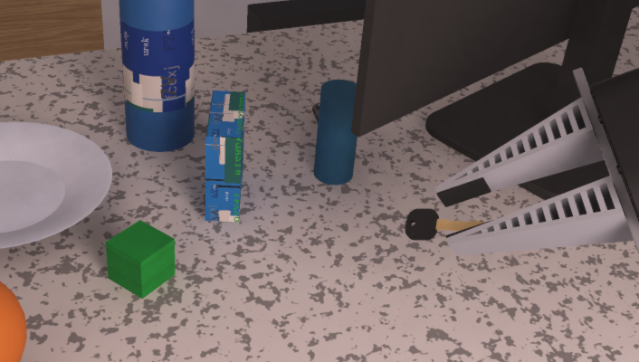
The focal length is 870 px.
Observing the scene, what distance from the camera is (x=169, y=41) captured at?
0.703 metres

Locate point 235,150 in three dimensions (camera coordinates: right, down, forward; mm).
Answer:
(-62, -22, 649)

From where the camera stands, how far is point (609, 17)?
0.743 meters

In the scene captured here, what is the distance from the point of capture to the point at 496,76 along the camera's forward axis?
3.043 ft

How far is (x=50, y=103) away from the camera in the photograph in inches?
31.95

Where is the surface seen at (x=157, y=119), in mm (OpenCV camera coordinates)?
(-137, -52, 741)

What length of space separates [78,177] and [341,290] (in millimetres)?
236

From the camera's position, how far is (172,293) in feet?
2.023

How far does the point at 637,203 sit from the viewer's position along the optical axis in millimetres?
442

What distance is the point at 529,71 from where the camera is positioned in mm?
920

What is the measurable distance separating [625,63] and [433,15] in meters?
0.464

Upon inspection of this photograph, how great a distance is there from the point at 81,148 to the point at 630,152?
0.454m

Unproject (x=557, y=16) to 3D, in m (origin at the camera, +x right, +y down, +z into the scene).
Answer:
(0.201, -0.139, 0.732)

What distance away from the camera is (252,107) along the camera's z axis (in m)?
0.835

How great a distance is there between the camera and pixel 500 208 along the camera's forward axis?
73.1cm

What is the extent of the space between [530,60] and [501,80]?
8.6 cm

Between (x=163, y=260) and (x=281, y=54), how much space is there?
14.76 inches
